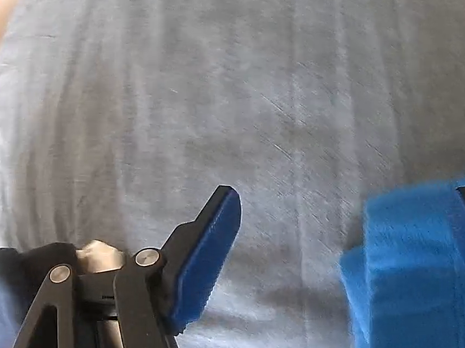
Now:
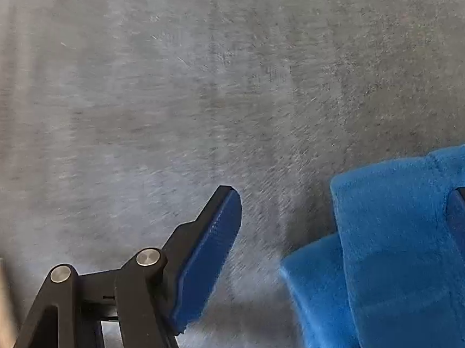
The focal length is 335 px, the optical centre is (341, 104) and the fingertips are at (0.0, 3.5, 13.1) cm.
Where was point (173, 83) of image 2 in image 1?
[262, 118]
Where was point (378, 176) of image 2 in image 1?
[407, 197]
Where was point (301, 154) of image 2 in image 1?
[360, 171]
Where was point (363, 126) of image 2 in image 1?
[414, 146]
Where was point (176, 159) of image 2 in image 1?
[264, 176]
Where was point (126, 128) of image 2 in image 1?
[227, 154]
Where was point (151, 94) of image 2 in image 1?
[245, 127]
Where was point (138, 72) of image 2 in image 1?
[235, 111]
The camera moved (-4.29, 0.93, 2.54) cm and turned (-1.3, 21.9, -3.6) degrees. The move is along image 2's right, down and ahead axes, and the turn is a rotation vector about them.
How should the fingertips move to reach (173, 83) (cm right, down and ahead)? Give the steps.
In image 1: (262, 118)
Lens distortion: too large to triangulate
Depth ≈ 14.9 cm
Right of the camera ≈ -8.2 cm
Down from the camera ≈ -1.0 cm
Offset = (right, down, depth) - fingertips = (-8.2, -1.0, 14.9) - (0.0, 3.5, 13.1) = (-8.2, -4.5, 1.8) cm
If I closed now, would that point be between the fingertips? no
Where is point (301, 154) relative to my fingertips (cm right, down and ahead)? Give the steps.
In image 1: (360, 171)
Lens distortion: small
Corrected for the turn = (360, 171) rotated by (1.3, -21.9, 3.6) degrees = (224, 163)
Parallax in x = 224 - 301 = -77 px
Pixels from centre = 224 - 341 = -117 px
Depth = (focal length · move right - pixels from centre · move ahead) / parallax = (335 · (-4.29) - (-117) · 2.54) / (-77) = (-1437.15 - (-297.18)) / (-77) = -1139.97 / (-77) = 14.8 cm
Right of the camera = (x - centre x) · depth / focal length = (301 - 341) · 14.8 / 335 = -1.8 cm
Down from the camera = (y - centre y) · depth / focal length = (154 - 104) · 14.8 / 335 = 2.2 cm
Offset = (right, down, depth) - fingertips = (-1.8, 2.2, 14.8) - (0.0, 3.5, 13.1) = (-1.8, -1.3, 1.7) cm
If I closed now, would that point be between the fingertips? no
